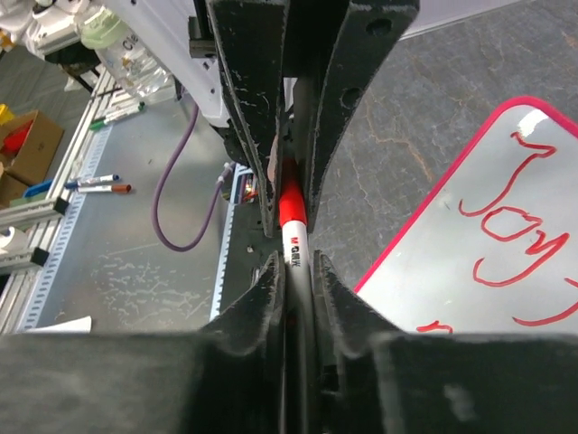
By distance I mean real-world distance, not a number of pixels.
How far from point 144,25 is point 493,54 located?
465 mm

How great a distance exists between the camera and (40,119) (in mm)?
2471

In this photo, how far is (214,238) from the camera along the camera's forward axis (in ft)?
1.921

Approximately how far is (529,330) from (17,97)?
3.940 metres

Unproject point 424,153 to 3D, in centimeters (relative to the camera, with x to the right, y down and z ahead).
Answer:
(18.1, -8.5, 51.1)

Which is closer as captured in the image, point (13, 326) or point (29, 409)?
point (29, 409)

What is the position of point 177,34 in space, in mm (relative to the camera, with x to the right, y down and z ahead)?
(-109, -179, 389)

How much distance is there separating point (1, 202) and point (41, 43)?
1.339m

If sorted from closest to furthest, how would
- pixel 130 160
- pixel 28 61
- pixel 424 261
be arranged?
pixel 424 261 < pixel 130 160 < pixel 28 61

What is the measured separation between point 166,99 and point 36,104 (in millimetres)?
2801

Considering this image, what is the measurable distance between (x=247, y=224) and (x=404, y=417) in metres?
0.545

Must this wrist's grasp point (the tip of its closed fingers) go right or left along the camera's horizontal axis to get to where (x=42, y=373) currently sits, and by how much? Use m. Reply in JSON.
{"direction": "left", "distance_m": 0.026}

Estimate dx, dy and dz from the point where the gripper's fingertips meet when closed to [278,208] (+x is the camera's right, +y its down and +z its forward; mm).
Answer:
(-10, -21, 30)

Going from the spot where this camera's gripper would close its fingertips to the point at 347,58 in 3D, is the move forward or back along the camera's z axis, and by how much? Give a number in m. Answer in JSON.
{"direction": "back", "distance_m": 0.023}

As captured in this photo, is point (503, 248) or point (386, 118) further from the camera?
point (386, 118)

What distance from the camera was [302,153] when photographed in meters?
0.175

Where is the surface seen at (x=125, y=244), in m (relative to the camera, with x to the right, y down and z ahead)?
(-0.272, 0.046, 0.661)

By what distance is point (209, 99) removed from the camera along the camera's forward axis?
1.432ft

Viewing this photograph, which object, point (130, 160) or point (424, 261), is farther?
point (130, 160)

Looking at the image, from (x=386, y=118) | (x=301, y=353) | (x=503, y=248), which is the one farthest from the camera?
(x=386, y=118)

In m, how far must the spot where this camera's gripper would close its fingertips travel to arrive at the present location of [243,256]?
0.403

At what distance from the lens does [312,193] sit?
17.6 cm

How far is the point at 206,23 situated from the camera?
0.171 meters

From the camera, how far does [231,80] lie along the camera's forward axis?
0.431ft

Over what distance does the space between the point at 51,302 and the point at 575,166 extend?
2.411 ft

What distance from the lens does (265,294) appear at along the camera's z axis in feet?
0.327

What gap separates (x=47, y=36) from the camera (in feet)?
3.818
